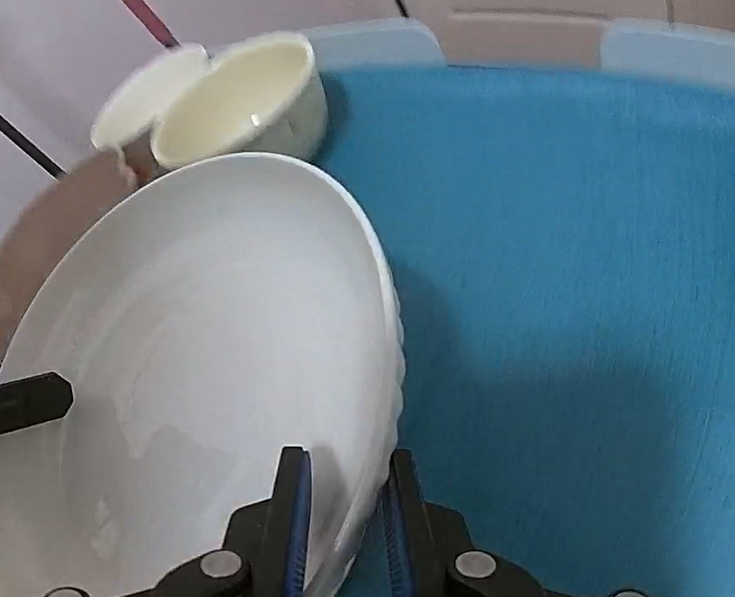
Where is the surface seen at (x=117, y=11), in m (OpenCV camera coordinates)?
(-0.429, -0.518, 0.729)

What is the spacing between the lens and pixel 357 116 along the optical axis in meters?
0.318

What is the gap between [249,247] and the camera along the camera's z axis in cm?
18.1

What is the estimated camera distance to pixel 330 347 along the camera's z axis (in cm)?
15.5

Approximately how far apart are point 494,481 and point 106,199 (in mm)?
323

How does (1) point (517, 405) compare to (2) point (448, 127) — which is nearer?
(1) point (517, 405)

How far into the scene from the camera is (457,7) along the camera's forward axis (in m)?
1.257

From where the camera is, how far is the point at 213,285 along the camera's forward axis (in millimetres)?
188

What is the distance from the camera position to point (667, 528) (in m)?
0.146

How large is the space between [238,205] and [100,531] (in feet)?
0.440

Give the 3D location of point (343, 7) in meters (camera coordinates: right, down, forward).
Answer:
(-0.054, -0.783, 1.227)

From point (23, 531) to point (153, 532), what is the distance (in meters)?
0.057

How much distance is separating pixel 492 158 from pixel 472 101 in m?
0.049

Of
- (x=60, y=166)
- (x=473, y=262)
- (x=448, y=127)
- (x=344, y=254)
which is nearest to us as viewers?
(x=344, y=254)

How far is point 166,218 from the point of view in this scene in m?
0.192

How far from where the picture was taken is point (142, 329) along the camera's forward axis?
0.196m

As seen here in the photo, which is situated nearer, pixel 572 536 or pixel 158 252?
pixel 572 536

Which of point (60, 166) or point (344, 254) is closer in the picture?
point (344, 254)

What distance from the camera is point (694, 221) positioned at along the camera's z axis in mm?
199

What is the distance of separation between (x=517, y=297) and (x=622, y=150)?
10.1 cm

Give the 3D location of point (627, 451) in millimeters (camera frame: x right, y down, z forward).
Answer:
(96, 54, 166)

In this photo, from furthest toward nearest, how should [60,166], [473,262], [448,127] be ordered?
[60,166]
[448,127]
[473,262]

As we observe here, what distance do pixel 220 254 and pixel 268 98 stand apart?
0.194 m
